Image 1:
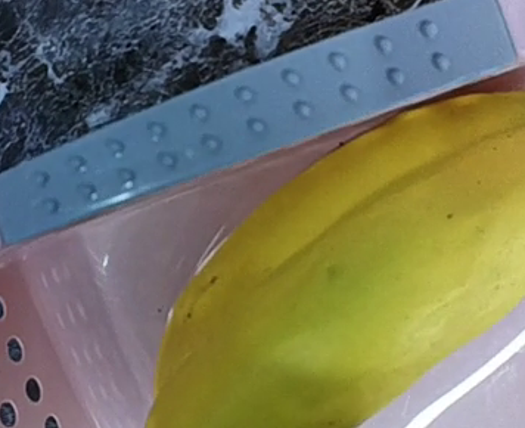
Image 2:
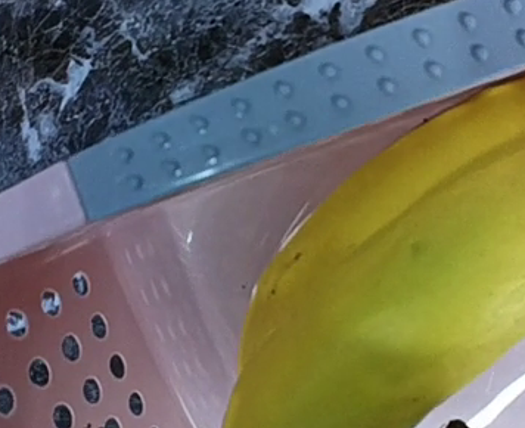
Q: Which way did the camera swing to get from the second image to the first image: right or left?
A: Right.
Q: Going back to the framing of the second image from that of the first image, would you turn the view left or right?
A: Left.
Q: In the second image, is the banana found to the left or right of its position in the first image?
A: Right.
